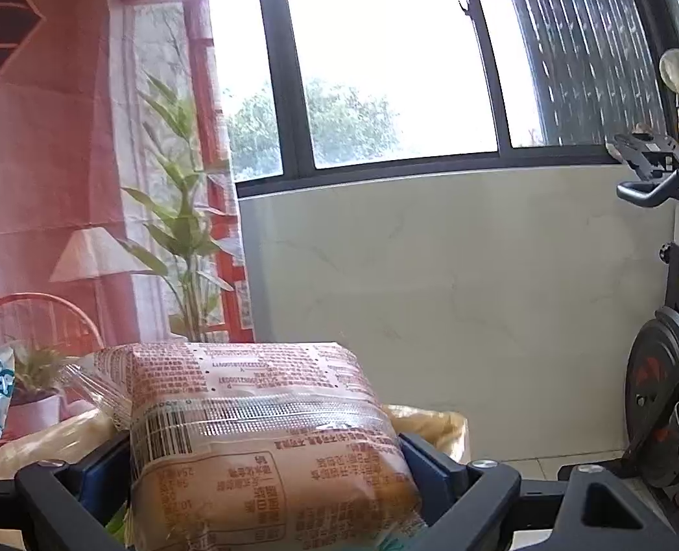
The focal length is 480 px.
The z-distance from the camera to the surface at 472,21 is 1.5 meters.
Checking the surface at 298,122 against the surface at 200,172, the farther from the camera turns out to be the surface at 298,122.
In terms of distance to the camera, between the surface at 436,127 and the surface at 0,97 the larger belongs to the surface at 436,127.
